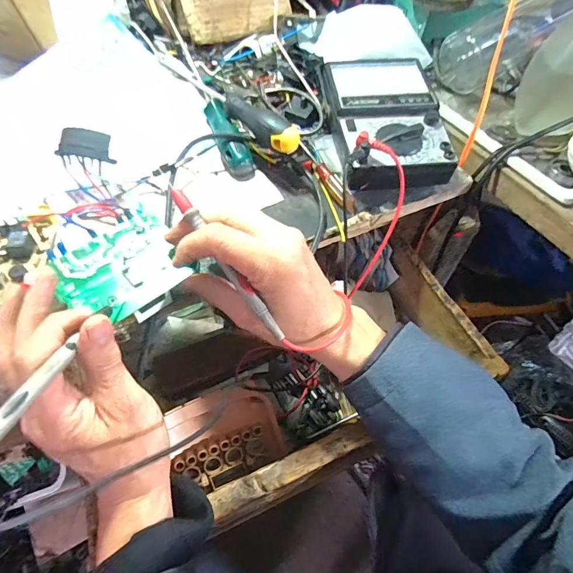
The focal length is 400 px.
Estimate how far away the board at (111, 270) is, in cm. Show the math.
Opposite edges: (56, 296), (163, 225)
Real size ≈ 9.9 cm
Apparent size = sqrt((163 - 56)^2 + (296 - 225)^2) = 128 px
Distance from the camera = focal length * real size / apparent size = 400 * 9.9 / 128 = 30.9 cm
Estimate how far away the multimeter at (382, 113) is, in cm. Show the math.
Opposite edges: (324, 64), (449, 179)
Real size ≈ 18.2 cm
Apparent size = sqrt((449 - 324)^2 + (179 - 64)^2) = 170 px
Distance from the camera = focal length * real size / apparent size = 400 * 18.2 / 170 = 42.8 cm
